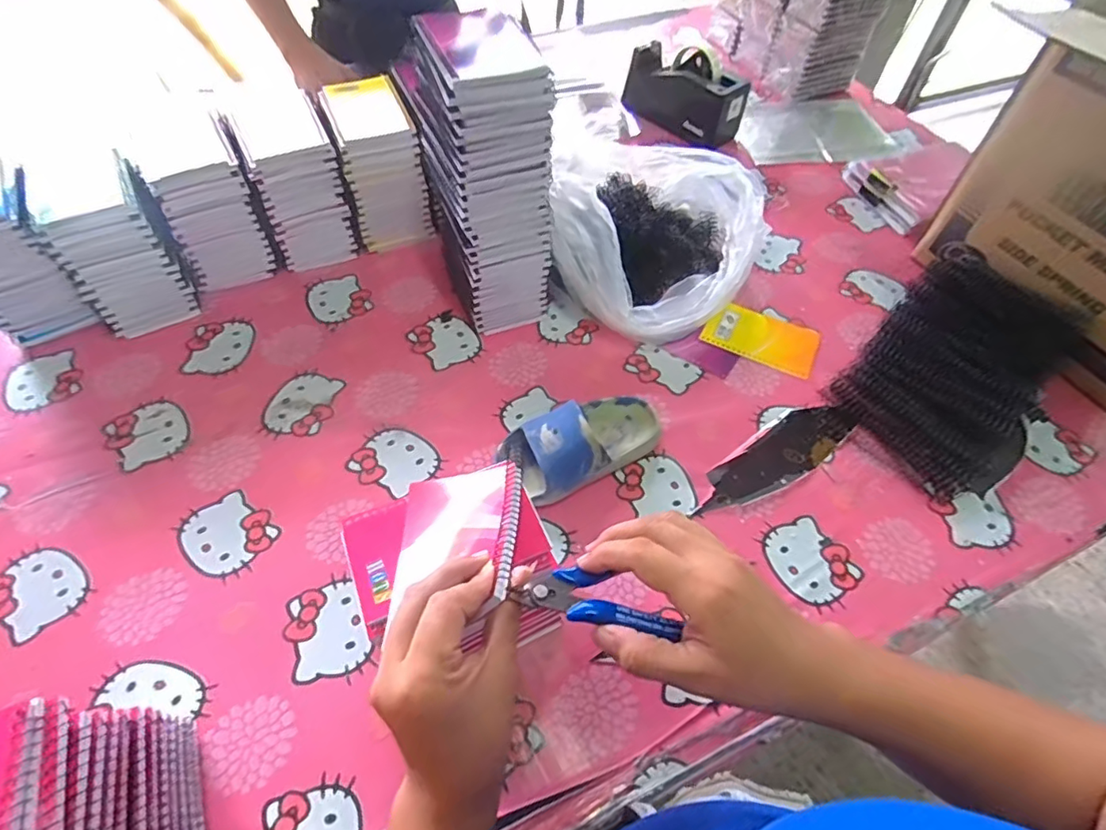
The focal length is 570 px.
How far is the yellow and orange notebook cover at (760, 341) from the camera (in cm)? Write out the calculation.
Endpoints: (708, 320), (816, 357)
Real span ≈ 13.5 cm
Span in the image = sqrt((816 - 708)^2 + (357 - 320)^2) = 114 px
Depth = focal length * real span / span in the image = 570 * 13.5 / 114 = 67.5 cm
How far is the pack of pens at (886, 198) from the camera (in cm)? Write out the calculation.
Endpoints: (848, 163), (915, 227)
Real span ≈ 13.4 cm
Span in the image = sqrt((915 - 848)^2 + (227 - 163)^2) = 93 px
Depth = focal length * real span / span in the image = 570 * 13.4 / 93 = 82.1 cm
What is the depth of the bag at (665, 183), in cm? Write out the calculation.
Endpoints: (558, 103), (689, 333)
Real span ≈ 33.0 cm
Span in the image = sqrt((689 - 558)^2 + (333 - 103)^2) = 265 px
Depth = focal length * real span / span in the image = 570 * 33.0 / 265 = 71.0 cm
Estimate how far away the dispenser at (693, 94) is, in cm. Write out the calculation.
Endpoints: (630, 62), (741, 122)
Real span ≈ 20.5 cm
Span in the image = sqrt((741 - 630)^2 + (122 - 62)^2) = 126 px
Depth = focal length * real span / span in the image = 570 * 20.5 / 126 = 92.7 cm
